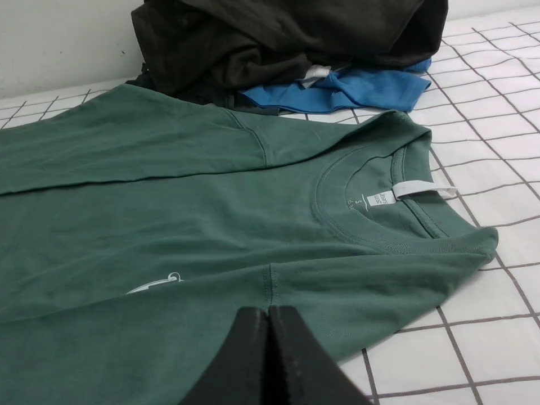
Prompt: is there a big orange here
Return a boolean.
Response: False

Prompt: Point to the collar, then give the depth in millimetres.
Response: [358, 237], 365 mm

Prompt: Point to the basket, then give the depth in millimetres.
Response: No basket in view, so I can't say.

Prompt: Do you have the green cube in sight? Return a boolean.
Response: False

